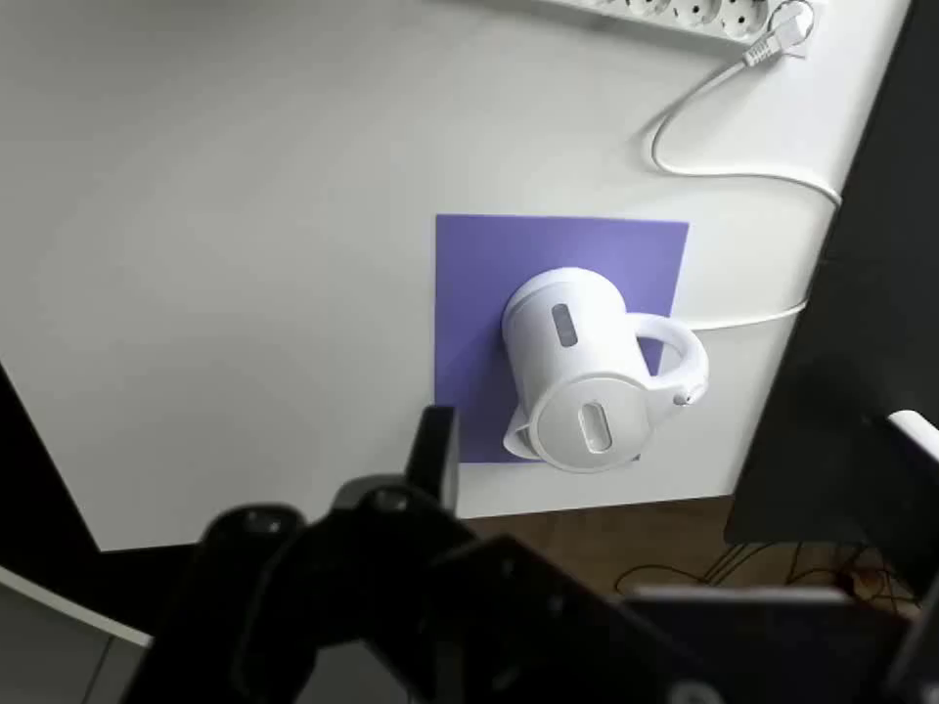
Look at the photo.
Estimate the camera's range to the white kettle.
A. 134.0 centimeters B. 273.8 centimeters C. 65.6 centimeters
C.
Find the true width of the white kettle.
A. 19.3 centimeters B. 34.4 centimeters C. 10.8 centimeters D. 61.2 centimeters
A.
